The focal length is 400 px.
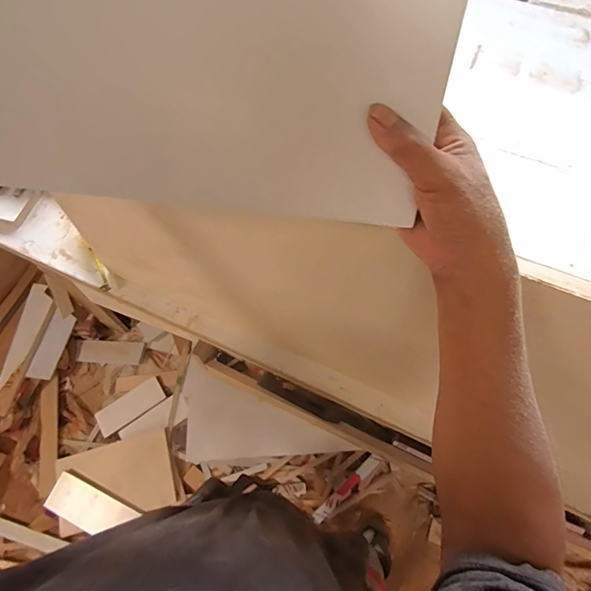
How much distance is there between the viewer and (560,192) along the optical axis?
2.543 ft

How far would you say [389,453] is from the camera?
0.781 m

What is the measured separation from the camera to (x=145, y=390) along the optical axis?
1340 millimetres

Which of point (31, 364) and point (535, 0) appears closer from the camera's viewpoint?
point (535, 0)

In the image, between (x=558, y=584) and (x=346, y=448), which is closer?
(x=558, y=584)

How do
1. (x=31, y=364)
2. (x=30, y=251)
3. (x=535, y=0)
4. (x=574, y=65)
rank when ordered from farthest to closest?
(x=31, y=364) → (x=535, y=0) → (x=574, y=65) → (x=30, y=251)

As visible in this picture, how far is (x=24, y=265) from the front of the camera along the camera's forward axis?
1.467 meters

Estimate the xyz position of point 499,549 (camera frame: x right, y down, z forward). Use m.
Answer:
(0.132, 0.164, 0.259)

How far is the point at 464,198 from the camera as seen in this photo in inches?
9.40

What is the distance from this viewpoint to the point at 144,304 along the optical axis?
67.4 cm

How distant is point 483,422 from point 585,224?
0.665 meters

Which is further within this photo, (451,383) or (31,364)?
(31,364)

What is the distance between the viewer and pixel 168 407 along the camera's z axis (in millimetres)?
1310

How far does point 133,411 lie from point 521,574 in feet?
4.193

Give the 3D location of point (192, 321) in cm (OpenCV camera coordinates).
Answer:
(-16.9, 4.3, 65.6)

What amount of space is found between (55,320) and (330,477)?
1066mm

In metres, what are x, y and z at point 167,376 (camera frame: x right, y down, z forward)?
(-0.439, 0.278, 1.369)

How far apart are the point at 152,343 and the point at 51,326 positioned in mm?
345

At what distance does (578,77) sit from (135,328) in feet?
4.848

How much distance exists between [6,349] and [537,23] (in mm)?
1920

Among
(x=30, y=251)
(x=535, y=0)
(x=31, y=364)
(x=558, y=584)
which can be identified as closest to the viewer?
(x=558, y=584)

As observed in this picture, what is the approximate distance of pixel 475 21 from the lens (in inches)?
40.87

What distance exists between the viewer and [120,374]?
138.9 centimetres
